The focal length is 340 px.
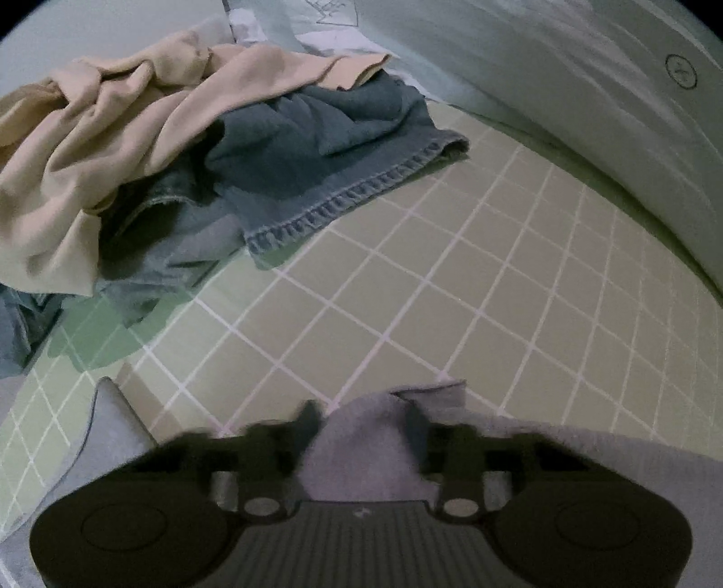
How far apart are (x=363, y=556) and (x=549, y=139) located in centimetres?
36.9

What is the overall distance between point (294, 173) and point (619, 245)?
10.62 inches

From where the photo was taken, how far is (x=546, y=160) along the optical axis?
0.264m

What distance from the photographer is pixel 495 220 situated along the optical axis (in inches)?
8.81

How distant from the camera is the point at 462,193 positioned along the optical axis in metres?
0.236

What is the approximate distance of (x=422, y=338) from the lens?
183 mm

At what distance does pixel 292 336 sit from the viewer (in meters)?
0.185

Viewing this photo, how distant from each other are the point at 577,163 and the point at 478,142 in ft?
0.369

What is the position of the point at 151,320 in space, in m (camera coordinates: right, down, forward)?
(-0.136, -0.006, 0.191)

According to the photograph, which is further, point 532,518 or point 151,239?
point 151,239

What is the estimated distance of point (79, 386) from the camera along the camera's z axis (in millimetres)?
171

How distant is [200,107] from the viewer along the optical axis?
147 millimetres

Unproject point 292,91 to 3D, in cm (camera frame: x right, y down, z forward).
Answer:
(-4.9, -17.4, 20.0)

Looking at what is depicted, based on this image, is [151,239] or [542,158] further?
[542,158]

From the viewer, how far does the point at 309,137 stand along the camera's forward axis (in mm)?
207

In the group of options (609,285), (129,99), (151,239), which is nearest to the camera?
(129,99)

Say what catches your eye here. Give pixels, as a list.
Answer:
- soft grey garment (366, 452)

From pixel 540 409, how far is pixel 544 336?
1.82 inches
